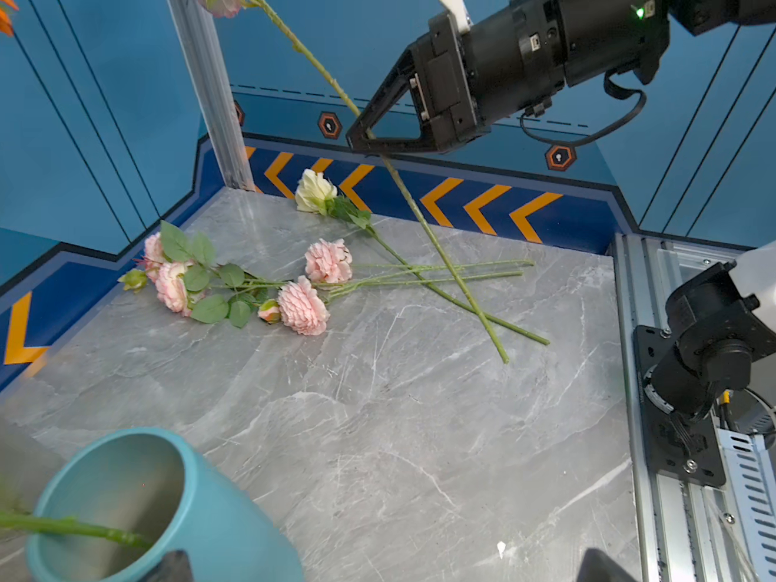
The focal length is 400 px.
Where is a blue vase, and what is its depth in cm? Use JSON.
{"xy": [135, 482], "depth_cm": 21.1}
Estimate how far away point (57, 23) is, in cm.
48.3
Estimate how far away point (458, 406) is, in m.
0.463
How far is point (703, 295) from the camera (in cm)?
37.3
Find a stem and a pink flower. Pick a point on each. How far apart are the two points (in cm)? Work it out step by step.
Stem: pixel (76, 528), depth ≈ 18.1 cm
Pink flower: pixel (300, 305), depth ≈ 50.1 cm
Offset in the image plane ≈ 13.0 cm
Depth offset = 50.1 - 18.1 = 32.0 cm
Distance = √(offset in the image plane² + depth offset²) = √(13.0² + 32.0²) = 34.5 cm
